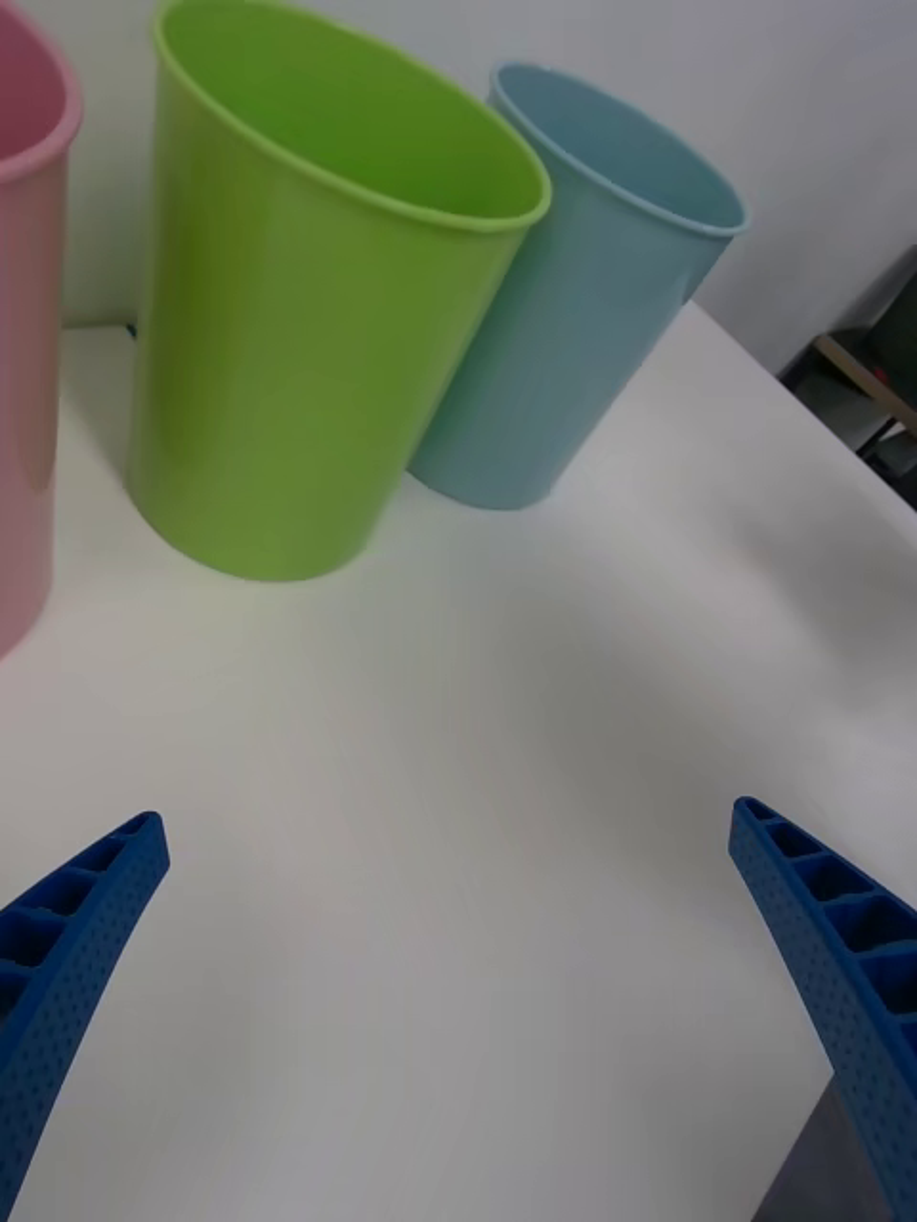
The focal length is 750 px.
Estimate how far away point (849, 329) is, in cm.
151.4
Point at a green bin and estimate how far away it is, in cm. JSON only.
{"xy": [319, 243], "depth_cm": 26.8}
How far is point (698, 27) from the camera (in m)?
0.613
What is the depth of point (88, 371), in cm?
46.5
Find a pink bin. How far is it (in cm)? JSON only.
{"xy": [39, 104], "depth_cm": 22.2}
